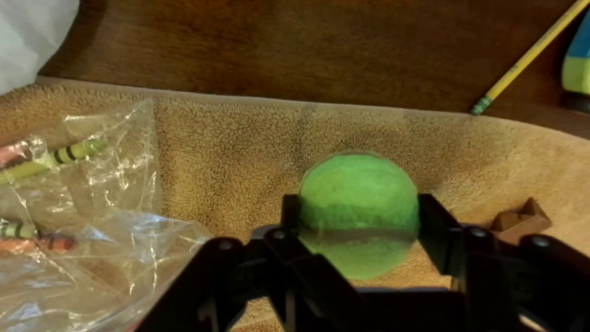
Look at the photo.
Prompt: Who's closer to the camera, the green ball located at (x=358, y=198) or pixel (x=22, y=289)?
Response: The green ball located at (x=358, y=198).

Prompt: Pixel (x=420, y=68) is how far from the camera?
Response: 23.1 cm.

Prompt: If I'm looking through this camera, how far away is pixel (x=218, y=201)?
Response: 22.4 cm.

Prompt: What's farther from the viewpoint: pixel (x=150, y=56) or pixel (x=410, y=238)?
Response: Pixel (x=150, y=56).

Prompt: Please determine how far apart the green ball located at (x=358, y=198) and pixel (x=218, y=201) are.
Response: 11.3 cm.

